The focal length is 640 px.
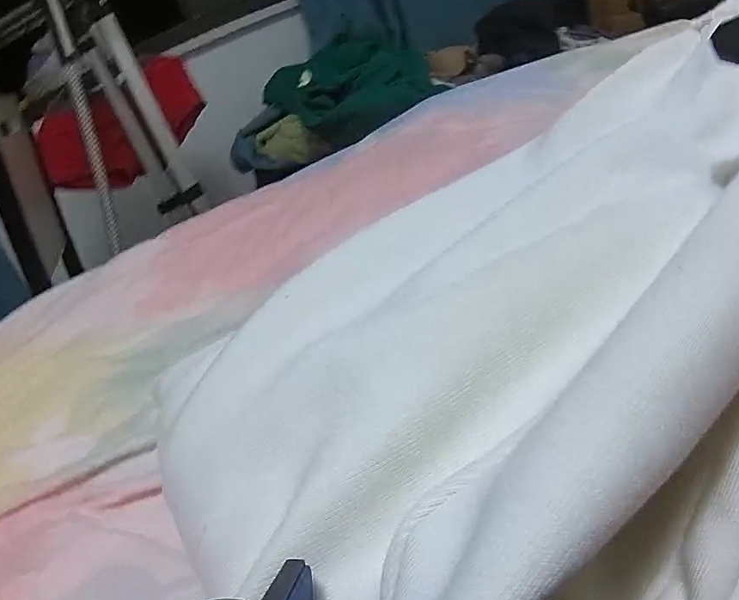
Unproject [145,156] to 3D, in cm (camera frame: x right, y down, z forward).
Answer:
(-50.9, -34.8, 141.4)

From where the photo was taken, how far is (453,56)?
165.0 cm

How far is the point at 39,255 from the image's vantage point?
1.098 meters

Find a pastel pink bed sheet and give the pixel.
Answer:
[40,446]

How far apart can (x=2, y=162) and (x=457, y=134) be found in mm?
838

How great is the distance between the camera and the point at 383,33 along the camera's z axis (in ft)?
5.768

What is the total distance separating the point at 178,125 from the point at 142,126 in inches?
3.66

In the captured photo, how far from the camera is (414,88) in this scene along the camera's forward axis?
4.829 feet

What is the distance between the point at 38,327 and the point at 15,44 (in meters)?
1.986

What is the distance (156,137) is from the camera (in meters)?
1.245

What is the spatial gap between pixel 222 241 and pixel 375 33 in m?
1.343

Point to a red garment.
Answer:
[108, 137]

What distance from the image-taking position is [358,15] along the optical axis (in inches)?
67.62

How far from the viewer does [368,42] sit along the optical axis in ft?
5.086

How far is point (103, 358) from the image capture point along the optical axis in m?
0.490

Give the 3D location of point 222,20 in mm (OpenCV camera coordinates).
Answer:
(-423, -844, 1758)
